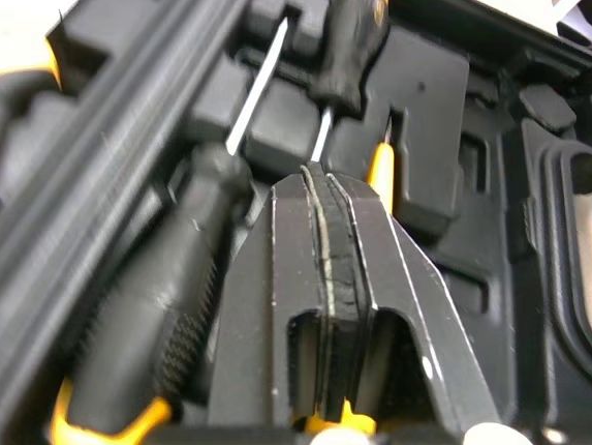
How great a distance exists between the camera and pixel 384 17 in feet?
0.602

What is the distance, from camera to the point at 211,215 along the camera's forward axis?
110 millimetres

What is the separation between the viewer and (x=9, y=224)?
3.65 inches

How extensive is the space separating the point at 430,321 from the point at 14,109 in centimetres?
12.8

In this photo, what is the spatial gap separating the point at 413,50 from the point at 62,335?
0.560 ft

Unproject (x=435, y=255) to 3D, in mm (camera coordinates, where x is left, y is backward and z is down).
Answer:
(-47, -137, 11)

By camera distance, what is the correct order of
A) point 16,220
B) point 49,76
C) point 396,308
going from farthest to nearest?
point 49,76, point 16,220, point 396,308

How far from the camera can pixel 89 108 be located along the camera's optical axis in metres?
0.111

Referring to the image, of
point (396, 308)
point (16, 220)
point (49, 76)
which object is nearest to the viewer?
point (396, 308)

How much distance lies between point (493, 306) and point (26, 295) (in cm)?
13.5

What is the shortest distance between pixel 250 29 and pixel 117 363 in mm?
132

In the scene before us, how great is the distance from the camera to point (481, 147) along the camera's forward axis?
0.172 meters

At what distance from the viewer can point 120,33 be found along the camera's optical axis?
0.136 m

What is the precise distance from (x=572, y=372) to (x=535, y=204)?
0.061 meters

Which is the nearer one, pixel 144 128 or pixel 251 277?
pixel 251 277

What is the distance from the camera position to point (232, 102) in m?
0.132

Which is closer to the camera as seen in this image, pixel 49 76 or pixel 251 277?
pixel 251 277

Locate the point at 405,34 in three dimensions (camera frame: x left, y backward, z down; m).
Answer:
(-0.050, -0.182, -0.086)

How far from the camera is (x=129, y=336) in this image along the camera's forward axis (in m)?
0.089

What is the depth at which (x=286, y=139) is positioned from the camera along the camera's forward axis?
0.136 meters

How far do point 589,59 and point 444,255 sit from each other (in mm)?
148

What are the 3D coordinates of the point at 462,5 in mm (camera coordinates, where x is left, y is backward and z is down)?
(-82, -194, -107)
